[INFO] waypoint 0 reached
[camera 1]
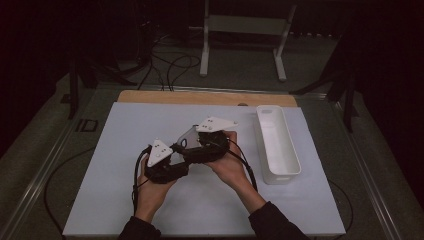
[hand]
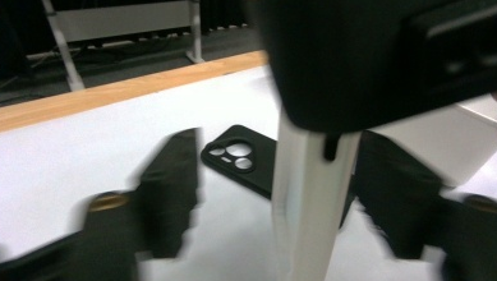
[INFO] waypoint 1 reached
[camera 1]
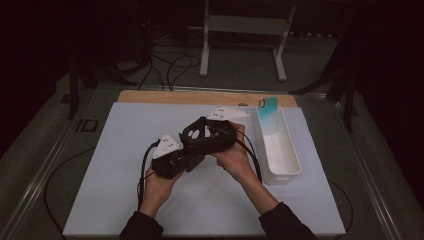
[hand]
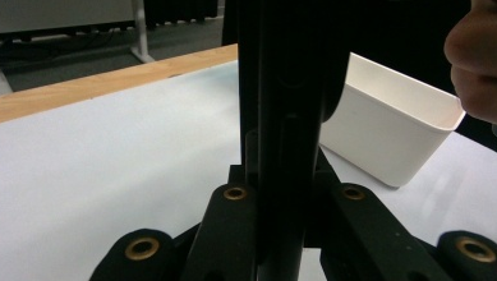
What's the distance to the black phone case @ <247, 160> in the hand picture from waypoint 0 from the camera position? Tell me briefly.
That's 30.4cm.
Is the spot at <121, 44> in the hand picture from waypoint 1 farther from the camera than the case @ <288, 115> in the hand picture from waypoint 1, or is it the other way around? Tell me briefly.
The spot at <121, 44> in the hand picture from waypoint 1, by depth.
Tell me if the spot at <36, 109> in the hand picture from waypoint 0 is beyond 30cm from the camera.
Yes
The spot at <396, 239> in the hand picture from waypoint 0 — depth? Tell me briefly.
It's 9.1cm away.
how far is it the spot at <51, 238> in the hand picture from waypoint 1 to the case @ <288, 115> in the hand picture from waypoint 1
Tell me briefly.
About 24.4cm, straight-line.
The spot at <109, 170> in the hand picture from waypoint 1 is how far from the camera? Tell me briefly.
28.1cm from the camera.
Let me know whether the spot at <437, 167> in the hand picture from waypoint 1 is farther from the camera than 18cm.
Yes
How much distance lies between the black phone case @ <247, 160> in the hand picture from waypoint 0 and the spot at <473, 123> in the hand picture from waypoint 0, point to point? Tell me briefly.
~22.0cm
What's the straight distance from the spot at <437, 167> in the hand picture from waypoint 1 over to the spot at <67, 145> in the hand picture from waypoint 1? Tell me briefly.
Roughly 45.3cm in a straight line.
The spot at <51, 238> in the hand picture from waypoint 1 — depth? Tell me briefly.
It's 22.0cm away.
